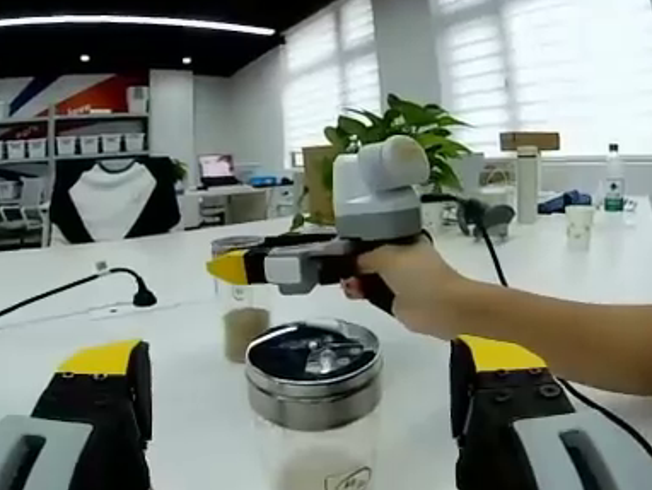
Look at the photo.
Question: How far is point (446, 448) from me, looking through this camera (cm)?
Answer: 21.2cm

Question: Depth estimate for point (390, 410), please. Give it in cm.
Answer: 26.3cm

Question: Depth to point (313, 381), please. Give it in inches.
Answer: 4.5in

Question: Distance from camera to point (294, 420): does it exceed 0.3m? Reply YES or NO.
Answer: NO

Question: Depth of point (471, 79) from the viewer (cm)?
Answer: 223.0cm

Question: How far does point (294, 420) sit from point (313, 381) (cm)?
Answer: 1.9cm

